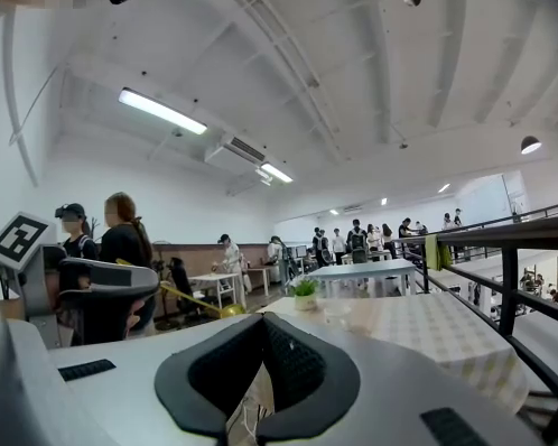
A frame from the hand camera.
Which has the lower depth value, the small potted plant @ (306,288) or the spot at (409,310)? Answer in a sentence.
The spot at (409,310) is nearer.
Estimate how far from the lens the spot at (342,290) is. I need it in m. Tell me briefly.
Somewhere near 3.18 m.
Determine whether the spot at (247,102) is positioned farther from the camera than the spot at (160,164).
no
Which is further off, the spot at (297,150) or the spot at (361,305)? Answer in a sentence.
The more distant is the spot at (297,150).
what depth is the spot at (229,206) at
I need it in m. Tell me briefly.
Roughly 3.79 m from the viewpoint.
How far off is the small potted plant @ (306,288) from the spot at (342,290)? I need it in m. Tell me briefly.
2.85 m or so.
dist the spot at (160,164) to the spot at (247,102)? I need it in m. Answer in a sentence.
My estimate is 1.83 m.
